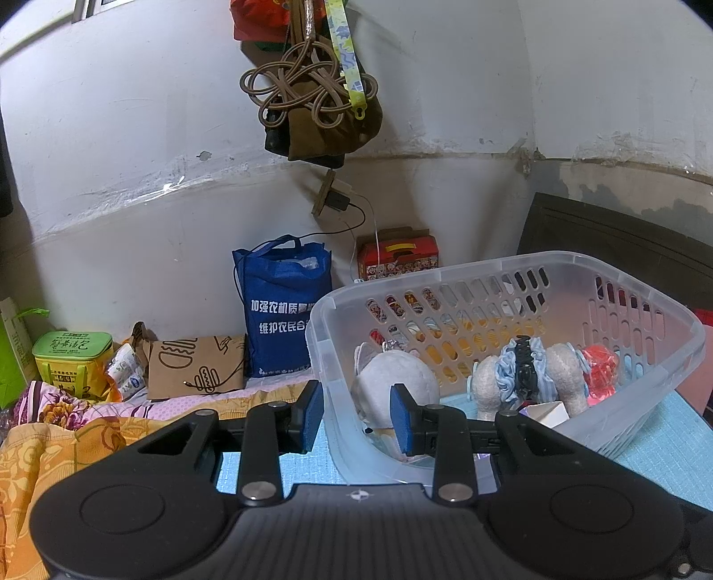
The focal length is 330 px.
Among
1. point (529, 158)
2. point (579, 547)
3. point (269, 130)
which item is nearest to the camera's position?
point (579, 547)

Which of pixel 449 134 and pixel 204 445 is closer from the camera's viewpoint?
pixel 204 445

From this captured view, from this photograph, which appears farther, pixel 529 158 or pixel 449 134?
pixel 529 158

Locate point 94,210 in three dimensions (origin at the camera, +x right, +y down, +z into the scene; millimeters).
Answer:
(-751, -307, 697)

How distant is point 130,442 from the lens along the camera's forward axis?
0.612 meters

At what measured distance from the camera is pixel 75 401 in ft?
2.137

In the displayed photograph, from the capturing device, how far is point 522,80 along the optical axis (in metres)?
0.940

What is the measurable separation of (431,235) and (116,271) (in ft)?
3.353

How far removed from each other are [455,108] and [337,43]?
0.563 meters

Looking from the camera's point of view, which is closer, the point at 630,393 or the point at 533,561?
the point at 533,561

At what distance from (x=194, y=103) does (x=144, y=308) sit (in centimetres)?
61.6

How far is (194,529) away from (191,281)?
96.2 cm

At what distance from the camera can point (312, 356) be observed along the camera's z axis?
0.654 feet

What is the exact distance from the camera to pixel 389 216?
1.021m

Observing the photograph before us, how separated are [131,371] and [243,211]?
22.96 inches

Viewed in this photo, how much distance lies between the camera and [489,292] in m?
0.286

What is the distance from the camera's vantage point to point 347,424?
144 mm

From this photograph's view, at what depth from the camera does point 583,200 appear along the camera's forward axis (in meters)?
0.943

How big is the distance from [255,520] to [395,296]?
0.227 m

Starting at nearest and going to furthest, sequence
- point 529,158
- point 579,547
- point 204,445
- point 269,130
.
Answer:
point 579,547 → point 204,445 → point 269,130 → point 529,158

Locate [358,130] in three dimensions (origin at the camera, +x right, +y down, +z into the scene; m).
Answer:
(0.006, -0.426, 0.670)

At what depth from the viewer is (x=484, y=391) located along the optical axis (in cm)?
22.7

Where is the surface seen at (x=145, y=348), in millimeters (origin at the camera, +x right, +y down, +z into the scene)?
(-647, 94, 871)
